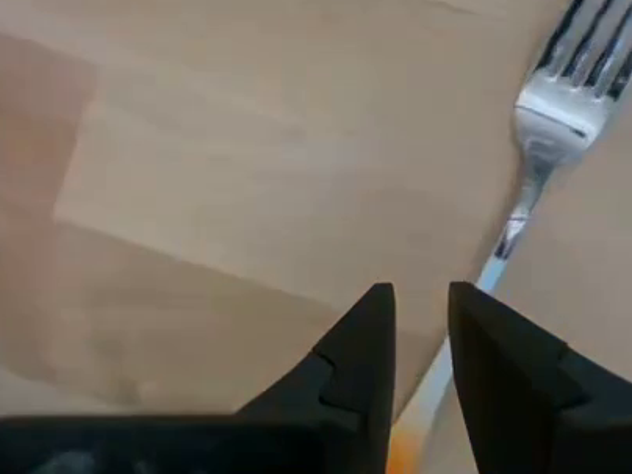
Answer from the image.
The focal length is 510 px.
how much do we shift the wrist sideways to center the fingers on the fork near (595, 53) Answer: right: 0.053 m
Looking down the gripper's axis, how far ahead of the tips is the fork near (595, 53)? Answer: 0.061 m
